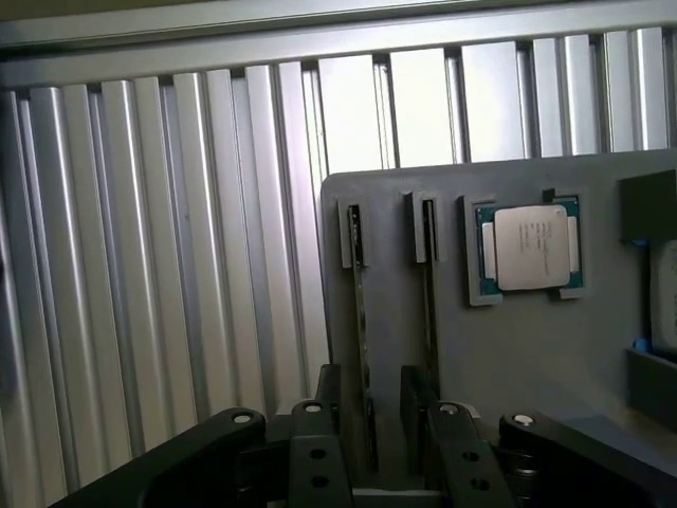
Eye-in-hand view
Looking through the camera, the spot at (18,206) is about 23 centimetres away.
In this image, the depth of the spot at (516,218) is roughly 21 centimetres.
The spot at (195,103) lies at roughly 23 centimetres from the camera.
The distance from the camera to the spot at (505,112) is 23 centimetres.
